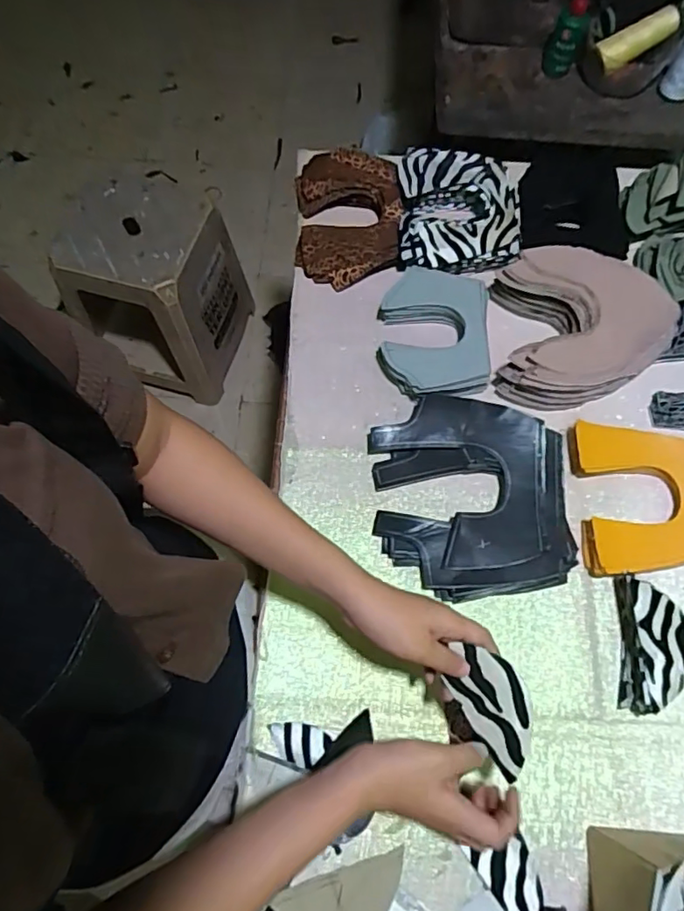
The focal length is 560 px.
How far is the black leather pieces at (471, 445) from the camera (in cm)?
57.6
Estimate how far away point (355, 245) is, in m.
0.678
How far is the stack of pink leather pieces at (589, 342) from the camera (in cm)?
63.0
